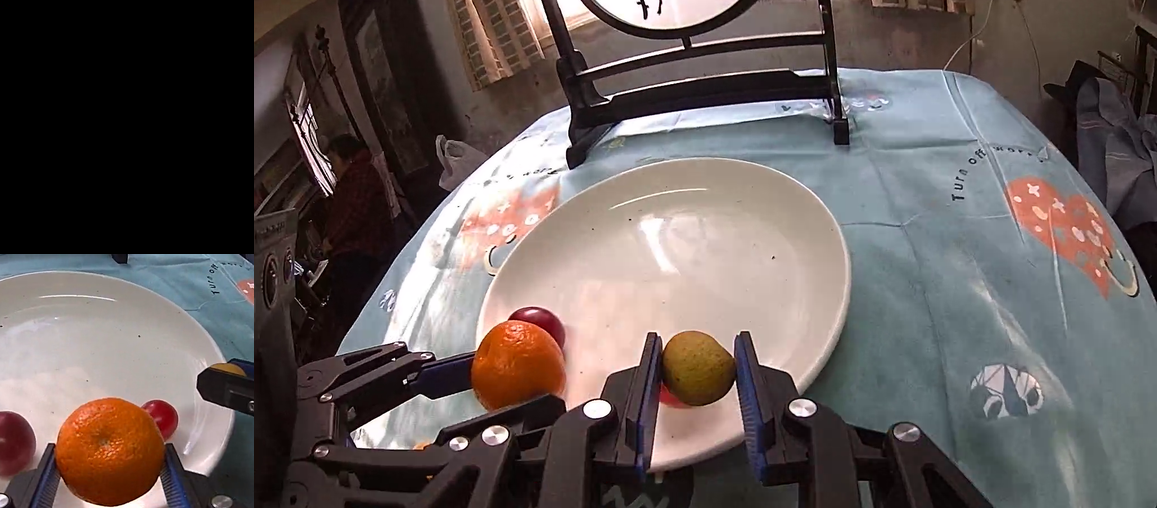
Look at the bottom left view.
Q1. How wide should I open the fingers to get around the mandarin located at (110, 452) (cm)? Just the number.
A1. 4.4

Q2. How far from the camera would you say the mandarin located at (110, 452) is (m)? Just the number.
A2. 0.098

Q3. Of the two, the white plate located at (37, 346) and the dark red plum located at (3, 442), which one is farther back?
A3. white plate

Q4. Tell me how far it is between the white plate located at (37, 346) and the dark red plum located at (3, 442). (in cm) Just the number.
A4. 12.1

